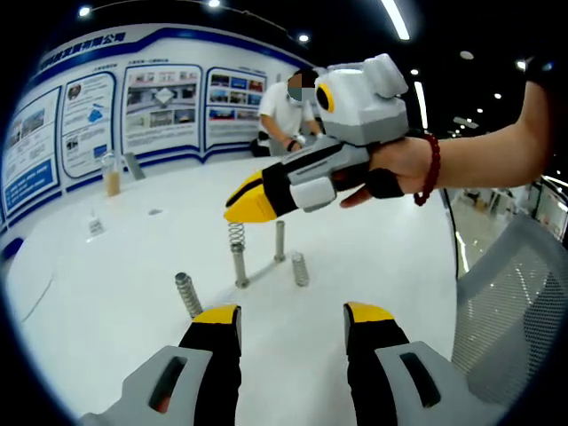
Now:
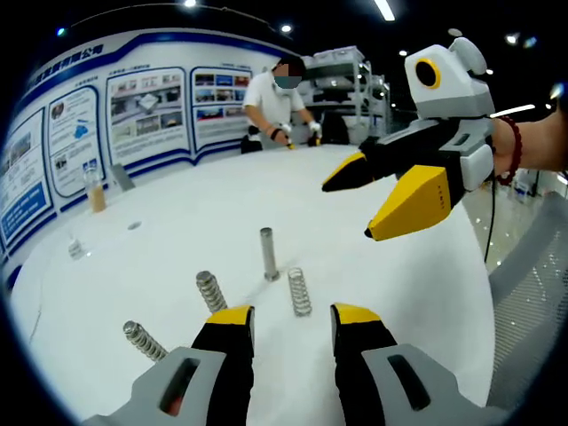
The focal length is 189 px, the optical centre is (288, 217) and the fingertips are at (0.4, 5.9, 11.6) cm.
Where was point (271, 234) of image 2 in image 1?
[283, 226]
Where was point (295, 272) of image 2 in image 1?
[298, 257]
